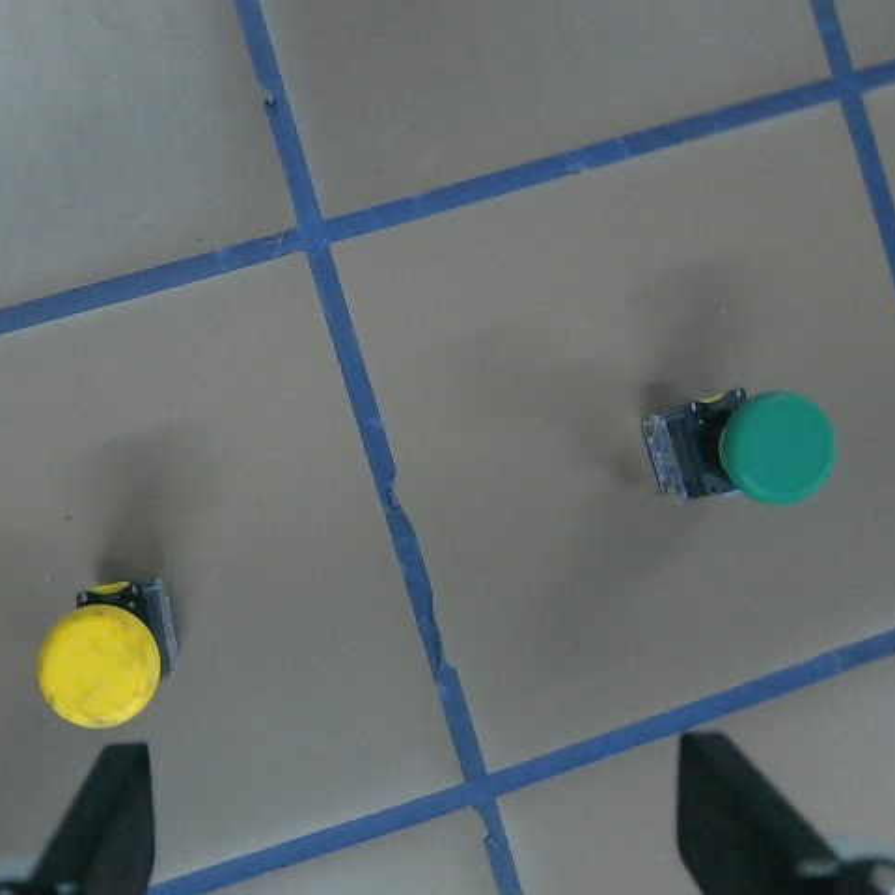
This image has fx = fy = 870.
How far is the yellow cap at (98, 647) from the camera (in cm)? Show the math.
Real size ≈ 3.8 cm
Edge pixels: (98, 605), (98, 726)
Apparent size = 726 - 605 = 121 px
Depth = focal length × real size / apparent size = 870 × 3.8 / 121 = 27.3 cm
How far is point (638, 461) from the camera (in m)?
0.365
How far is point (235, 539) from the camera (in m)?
0.356
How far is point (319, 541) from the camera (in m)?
0.358
